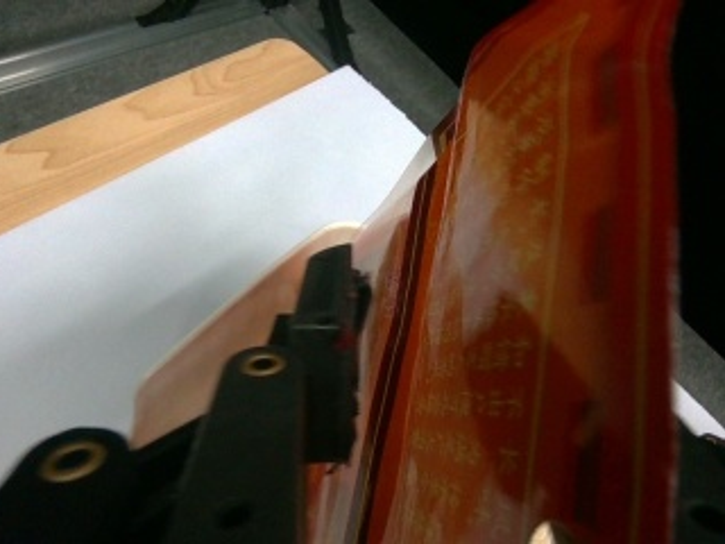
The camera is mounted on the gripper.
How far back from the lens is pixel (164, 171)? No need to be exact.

31 cm.

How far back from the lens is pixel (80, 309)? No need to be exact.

26 cm.

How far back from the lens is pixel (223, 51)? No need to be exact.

122 cm.

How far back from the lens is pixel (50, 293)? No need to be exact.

25 cm.

